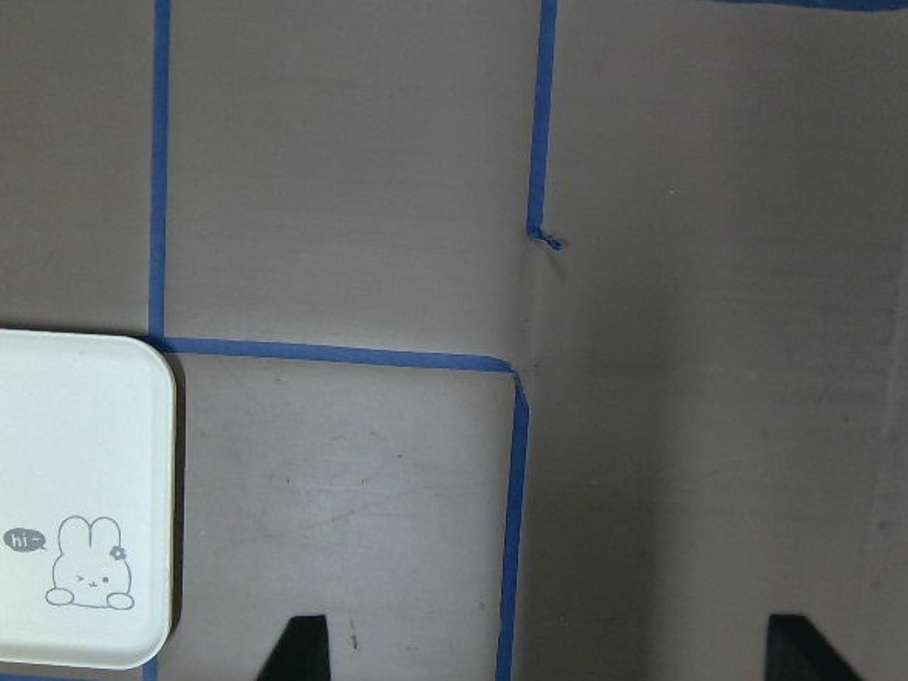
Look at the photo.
Compared with the fingertips, the bunny drawing sits off to the side by 29.0 cm left.
The bunny drawing lies at roughly 48.3 cm from the camera.
